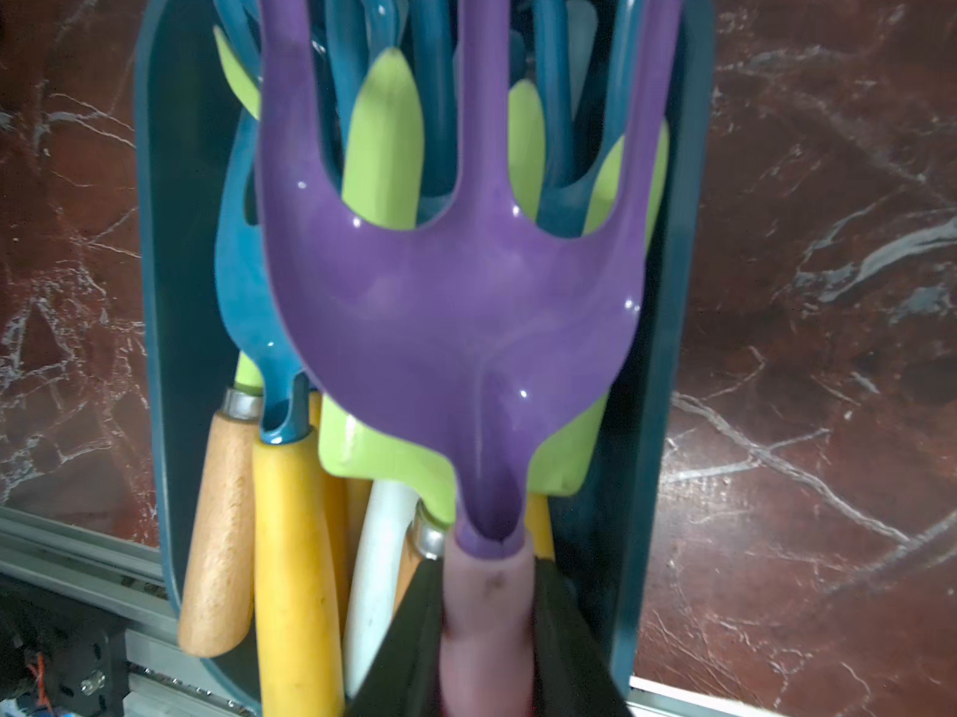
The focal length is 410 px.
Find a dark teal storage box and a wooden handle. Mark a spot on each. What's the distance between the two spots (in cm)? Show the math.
Dark teal storage box: at (185, 104), depth ≈ 13.7 cm
Wooden handle: at (218, 580), depth ≈ 14.1 cm
Offset across the image ≈ 15.0 cm
Depth offset = 14.1 - 13.7 = 0.4 cm
Total distance = √(offset across the image² + depth offset²) = √(15.0² + 0.4²) = 15.0 cm
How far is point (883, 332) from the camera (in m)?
0.139
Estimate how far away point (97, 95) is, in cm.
22.1
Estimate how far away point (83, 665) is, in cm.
27.2
